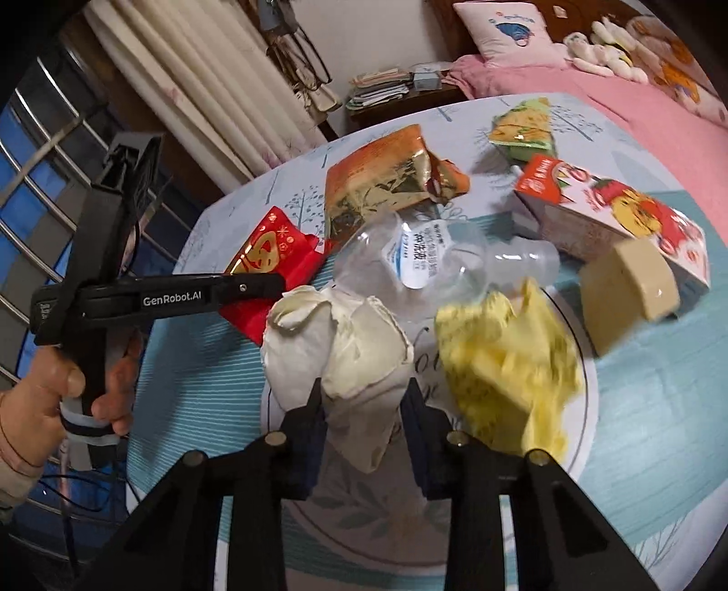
Tell me the depth offset from point x=573, y=431 to point x=191, y=440.
0.090 metres
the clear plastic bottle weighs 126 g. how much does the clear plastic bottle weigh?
the clear plastic bottle weighs 126 g.
From where this photo was taken, how far away is the point @ x=587, y=409?
0.099 metres
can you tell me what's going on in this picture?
a gripper is reaching toward crumpled paper on a table scattered with wrappers, a clear plastic bottle and a box, while a hand holds another gripper at the left.
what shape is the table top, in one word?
round
Quick one: the crumpled white paper wad @ x=350, y=355 nearer the lens than the yellow crumpled wrapper @ x=505, y=363?
no
What's the distance from my viewpoint to point x=235, y=281?
0.157 metres
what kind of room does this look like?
a bedroom
